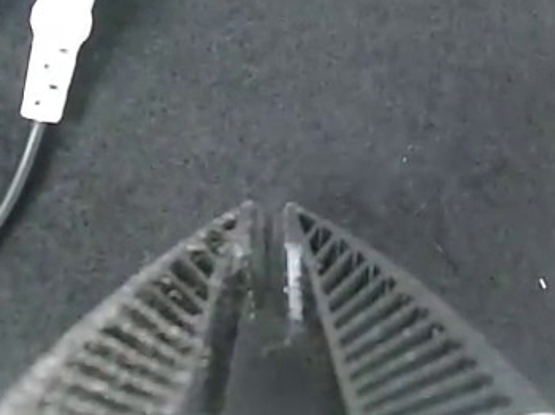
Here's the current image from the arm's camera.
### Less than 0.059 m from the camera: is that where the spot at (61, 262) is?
no

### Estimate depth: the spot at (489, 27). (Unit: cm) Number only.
17.7

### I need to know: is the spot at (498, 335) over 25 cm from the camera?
no

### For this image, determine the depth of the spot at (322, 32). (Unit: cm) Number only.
16.3

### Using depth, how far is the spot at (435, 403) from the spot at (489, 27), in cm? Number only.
11.6

